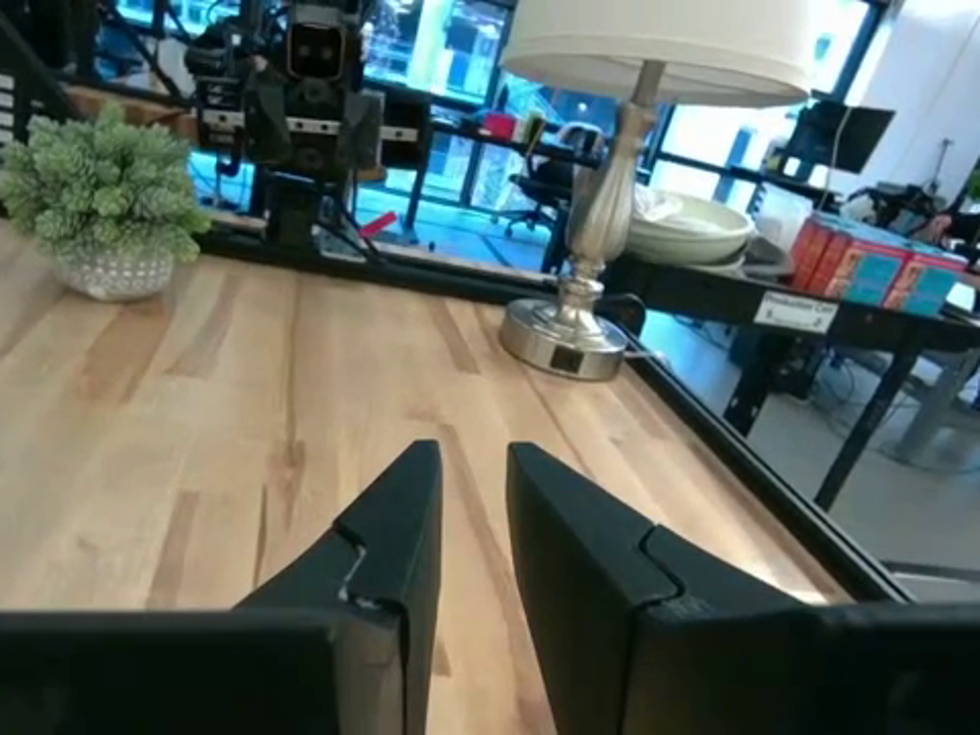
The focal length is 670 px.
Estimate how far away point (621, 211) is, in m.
0.615
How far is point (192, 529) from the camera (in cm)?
33.0
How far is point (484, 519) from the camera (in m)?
0.395
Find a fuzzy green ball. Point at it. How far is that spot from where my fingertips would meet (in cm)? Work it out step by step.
Where the fingertips would meet: at (488, 478), depth ≈ 10.9 cm
Fuzzy green ball: at (94, 192), depth ≈ 47.6 cm
Ahead = object depth − fingertip depth = 47.6 − 10.9 = 36.7 cm
Right of the fingertips ≈ -24.6 cm
Down from the fingertips ≈ -14.2 cm
Total distance = √(ahead² + right² + down²) = √(36.7² + (-24.6)² + (-14.2)²) = 46.4 cm
